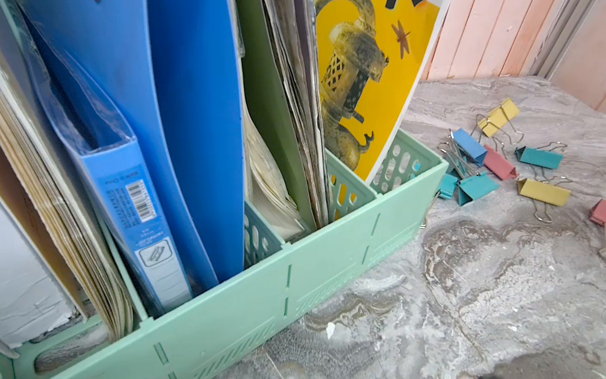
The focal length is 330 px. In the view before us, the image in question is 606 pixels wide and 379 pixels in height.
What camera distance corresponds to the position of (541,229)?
1.146 feet

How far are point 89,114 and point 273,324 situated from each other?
0.533ft

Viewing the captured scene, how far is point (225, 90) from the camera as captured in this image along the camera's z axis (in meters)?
0.135

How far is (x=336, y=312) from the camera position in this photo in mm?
258

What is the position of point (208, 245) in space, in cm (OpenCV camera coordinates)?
(-5.6, 3.2, 19.7)

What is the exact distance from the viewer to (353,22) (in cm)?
27.1

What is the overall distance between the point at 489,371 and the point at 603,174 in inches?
14.80

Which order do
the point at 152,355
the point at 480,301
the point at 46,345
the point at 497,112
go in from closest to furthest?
the point at 152,355 → the point at 46,345 → the point at 480,301 → the point at 497,112

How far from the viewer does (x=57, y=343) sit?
224 millimetres

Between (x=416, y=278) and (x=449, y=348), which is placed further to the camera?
(x=416, y=278)

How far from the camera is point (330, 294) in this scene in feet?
0.874

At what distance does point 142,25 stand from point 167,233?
0.088 m

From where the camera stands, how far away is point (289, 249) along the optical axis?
189 mm

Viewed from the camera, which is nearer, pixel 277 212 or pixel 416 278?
pixel 277 212

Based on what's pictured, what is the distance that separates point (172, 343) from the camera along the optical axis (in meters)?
0.167

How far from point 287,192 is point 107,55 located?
17.1 centimetres

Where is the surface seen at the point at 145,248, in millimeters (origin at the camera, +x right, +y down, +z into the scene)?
(-73, 26, 155)

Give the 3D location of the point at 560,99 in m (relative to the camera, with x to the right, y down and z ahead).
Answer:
(0.482, -0.157, 0.597)

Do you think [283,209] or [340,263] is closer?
[340,263]

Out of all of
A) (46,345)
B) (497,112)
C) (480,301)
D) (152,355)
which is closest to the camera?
(152,355)

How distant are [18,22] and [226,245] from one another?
0.150 metres

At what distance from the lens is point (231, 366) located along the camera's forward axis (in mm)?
224

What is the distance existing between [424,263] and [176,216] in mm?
233
